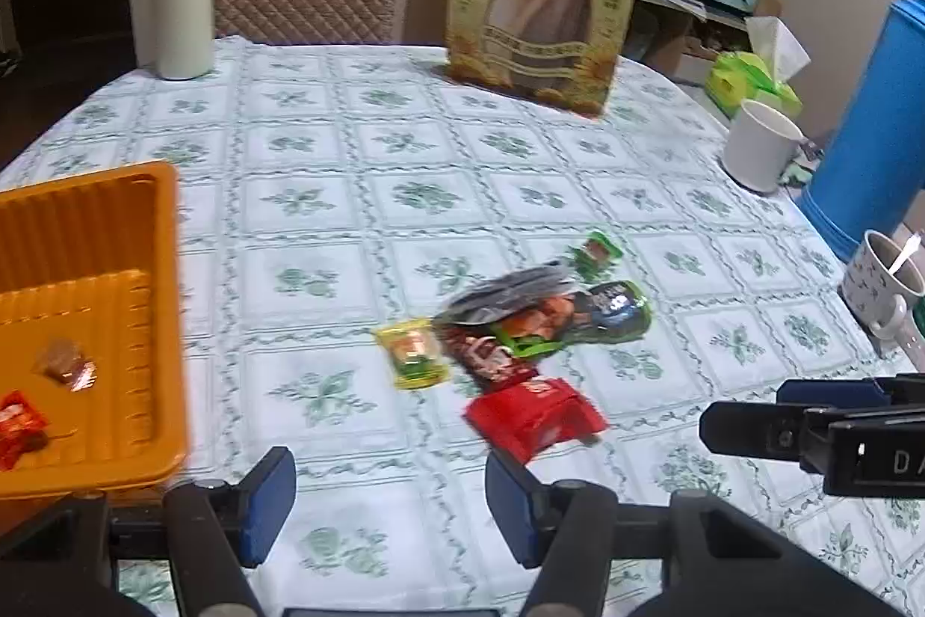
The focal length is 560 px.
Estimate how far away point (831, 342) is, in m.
0.374
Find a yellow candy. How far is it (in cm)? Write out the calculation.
Pixel: (411, 355)
Opposite edges: (391, 363), (439, 342)
Span in pixels = √((439 − 391)² + (363 − 342)²) = 52 px
Physical span ≈ 3.1 cm
Distance = focal length × physical span ÷ span in pixels = 560 × 3.1 ÷ 52 = 33.4 cm
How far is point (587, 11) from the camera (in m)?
0.483
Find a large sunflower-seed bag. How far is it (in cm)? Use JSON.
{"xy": [545, 0], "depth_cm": 48.5}
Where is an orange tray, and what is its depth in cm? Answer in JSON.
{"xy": [161, 269], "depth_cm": 26.1}
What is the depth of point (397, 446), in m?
0.283
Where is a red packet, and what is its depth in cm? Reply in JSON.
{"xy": [530, 415], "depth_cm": 27.6}
